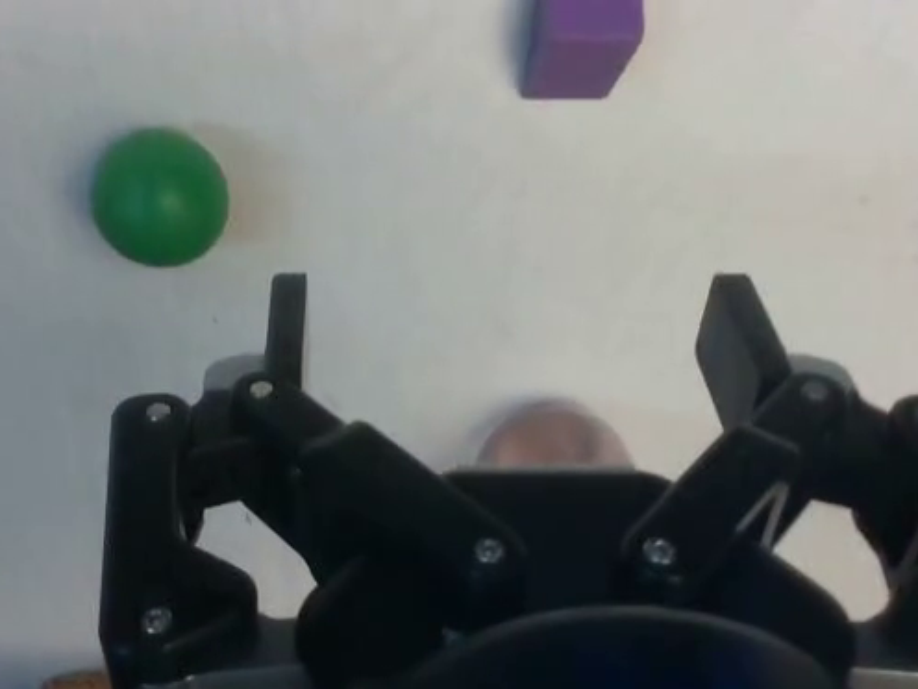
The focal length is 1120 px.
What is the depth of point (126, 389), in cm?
43.1
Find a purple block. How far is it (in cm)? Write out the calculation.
Location: (583, 45)
Endpoints: (530, 49), (635, 49)
Size in the image = 635 - 530 = 105 px
Real size ≈ 3.1 cm
Distance = focal length * real size / size in the image = 1120 * 3.1 / 105 = 33.1 cm
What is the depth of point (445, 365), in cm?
43.4
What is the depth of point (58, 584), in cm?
48.9
